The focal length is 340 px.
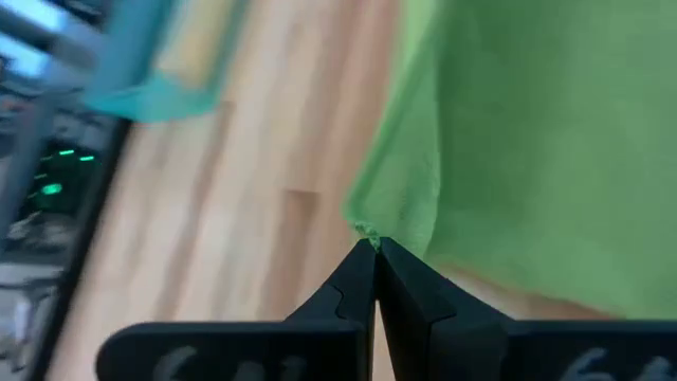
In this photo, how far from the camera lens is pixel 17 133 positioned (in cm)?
226.7

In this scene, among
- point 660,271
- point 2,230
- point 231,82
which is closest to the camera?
point 660,271

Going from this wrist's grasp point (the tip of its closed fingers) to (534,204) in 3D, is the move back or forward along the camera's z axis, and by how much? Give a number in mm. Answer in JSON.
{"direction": "forward", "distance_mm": 47}

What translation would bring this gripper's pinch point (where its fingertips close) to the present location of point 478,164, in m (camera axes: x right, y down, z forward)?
(0.060, -0.034, 0.064)

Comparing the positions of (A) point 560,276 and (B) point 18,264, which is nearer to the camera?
(A) point 560,276

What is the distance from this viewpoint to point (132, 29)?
1.466 ft

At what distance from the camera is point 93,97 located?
0.393m

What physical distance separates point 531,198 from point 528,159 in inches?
0.76

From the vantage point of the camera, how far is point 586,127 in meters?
0.152

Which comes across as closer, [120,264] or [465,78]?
[465,78]

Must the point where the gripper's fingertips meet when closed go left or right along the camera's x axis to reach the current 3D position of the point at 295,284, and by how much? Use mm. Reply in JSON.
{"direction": "left", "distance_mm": 41}

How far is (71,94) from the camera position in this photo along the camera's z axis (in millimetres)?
2586

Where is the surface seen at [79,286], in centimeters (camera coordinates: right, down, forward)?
(-33.4, 11.8, 43.3)

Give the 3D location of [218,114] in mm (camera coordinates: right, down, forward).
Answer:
(-124, -79, 343)

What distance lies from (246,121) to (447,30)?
0.614ft

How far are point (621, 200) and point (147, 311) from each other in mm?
372

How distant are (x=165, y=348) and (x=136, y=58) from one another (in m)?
0.526

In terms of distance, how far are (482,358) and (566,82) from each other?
16.7cm

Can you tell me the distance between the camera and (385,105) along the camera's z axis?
0.739ft

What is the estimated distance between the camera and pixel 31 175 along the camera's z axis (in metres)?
2.185

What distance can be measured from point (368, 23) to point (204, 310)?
25.9 cm

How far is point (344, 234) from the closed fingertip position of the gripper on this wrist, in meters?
0.109

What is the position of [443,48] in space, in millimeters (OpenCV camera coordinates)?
(60, -86, 201)

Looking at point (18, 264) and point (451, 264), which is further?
point (18, 264)

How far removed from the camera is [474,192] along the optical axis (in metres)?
0.171

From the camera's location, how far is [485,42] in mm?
189

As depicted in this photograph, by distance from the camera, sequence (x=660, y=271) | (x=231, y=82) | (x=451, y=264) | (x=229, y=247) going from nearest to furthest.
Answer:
1. (x=660, y=271)
2. (x=451, y=264)
3. (x=229, y=247)
4. (x=231, y=82)
